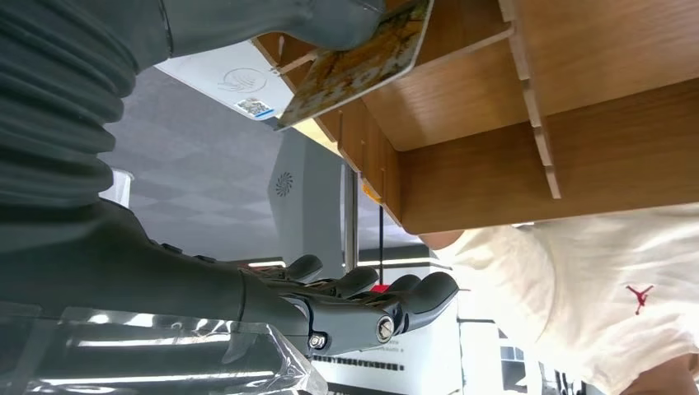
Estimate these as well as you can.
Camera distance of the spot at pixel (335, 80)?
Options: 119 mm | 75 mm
119 mm

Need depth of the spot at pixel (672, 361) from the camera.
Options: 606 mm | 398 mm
606 mm

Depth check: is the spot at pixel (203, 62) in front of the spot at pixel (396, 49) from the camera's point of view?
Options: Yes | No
No

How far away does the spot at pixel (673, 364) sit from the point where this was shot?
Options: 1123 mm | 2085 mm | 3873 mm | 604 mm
604 mm

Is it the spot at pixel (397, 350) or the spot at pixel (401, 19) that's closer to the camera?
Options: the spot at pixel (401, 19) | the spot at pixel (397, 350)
the spot at pixel (401, 19)

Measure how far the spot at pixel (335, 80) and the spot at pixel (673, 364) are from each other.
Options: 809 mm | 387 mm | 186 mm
809 mm

